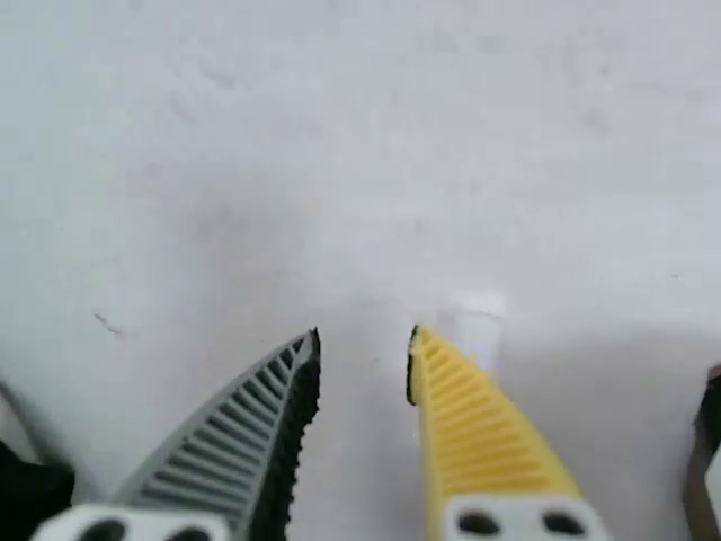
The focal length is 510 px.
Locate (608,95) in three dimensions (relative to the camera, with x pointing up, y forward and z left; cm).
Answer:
(4.7, 13.8, -6.7)

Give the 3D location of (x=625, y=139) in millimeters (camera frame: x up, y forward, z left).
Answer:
(36, 140, -73)

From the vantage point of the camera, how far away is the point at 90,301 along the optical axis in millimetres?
235

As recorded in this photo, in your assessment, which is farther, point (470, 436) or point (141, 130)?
point (141, 130)

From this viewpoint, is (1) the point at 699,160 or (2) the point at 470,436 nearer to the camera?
(2) the point at 470,436

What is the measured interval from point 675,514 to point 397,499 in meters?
0.100

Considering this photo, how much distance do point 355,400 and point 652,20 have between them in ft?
0.509

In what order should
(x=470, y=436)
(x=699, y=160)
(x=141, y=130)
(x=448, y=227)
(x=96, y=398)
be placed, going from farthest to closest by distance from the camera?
(x=96, y=398)
(x=141, y=130)
(x=448, y=227)
(x=699, y=160)
(x=470, y=436)

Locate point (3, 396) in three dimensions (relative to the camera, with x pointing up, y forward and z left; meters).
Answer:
(-0.071, 0.288, 0.202)

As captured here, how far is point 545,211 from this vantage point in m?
0.153

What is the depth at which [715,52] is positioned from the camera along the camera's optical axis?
0.415ft

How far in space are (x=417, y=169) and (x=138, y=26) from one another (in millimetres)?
113

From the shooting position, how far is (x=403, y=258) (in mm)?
174

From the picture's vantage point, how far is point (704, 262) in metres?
0.143

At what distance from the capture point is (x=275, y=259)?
0.193 metres

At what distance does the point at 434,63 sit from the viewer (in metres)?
0.151

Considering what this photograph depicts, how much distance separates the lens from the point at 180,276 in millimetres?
211

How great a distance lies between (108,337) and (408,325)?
0.482 feet

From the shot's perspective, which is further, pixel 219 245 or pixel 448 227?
pixel 219 245

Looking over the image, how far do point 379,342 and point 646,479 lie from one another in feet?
0.328

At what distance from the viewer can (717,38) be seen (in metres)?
0.126

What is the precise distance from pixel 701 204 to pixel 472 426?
0.309 ft

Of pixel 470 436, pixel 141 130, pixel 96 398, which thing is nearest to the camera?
pixel 470 436
